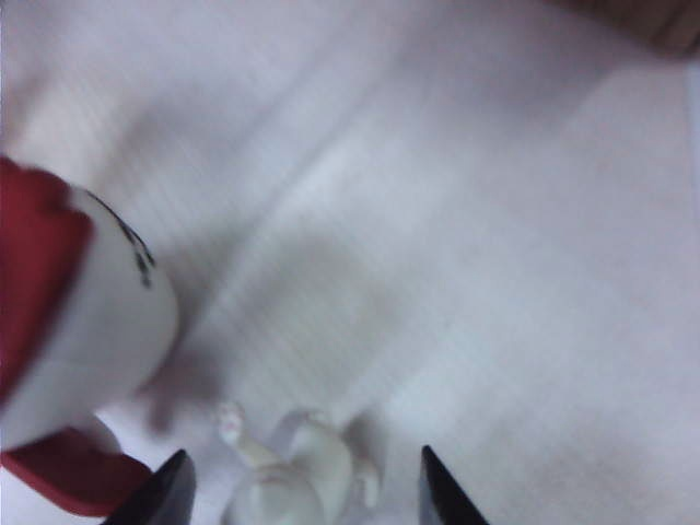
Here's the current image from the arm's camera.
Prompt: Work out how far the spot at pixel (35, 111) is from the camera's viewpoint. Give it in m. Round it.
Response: 0.20 metres

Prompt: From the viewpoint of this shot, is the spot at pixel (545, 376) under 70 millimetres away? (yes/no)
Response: No

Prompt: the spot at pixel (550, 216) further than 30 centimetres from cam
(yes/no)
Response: No

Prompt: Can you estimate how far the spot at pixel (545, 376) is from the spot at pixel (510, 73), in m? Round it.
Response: 0.09 metres

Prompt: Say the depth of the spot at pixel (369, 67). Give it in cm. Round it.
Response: 17 centimetres

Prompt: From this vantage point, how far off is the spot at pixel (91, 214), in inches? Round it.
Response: 4 inches

